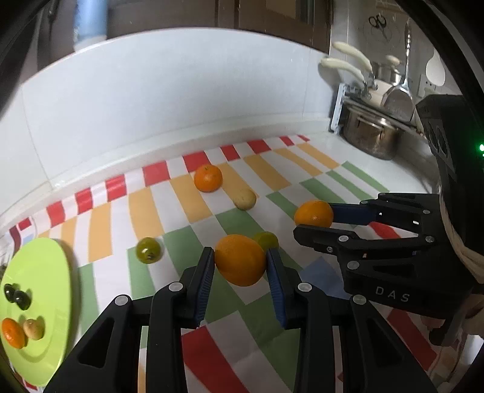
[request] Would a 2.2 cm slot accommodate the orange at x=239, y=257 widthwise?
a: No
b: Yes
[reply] a
